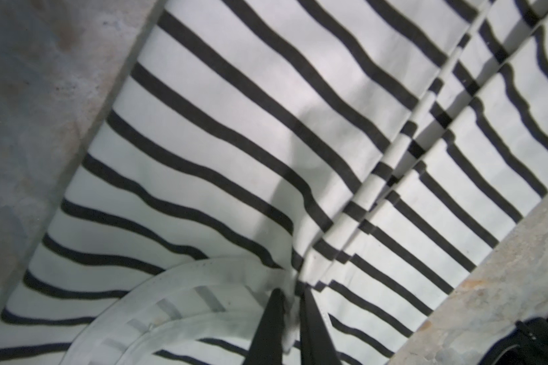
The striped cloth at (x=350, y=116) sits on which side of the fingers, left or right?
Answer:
For the striped cloth at (x=350, y=116), it's right.
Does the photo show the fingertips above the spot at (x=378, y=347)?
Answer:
Yes.
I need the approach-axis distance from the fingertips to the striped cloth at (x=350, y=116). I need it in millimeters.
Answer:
Approximately 28 millimeters.
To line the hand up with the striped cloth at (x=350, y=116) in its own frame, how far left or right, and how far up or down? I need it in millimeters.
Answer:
Move 26 millimeters to the right and 65 millimeters up.
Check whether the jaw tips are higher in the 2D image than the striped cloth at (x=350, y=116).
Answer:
No.
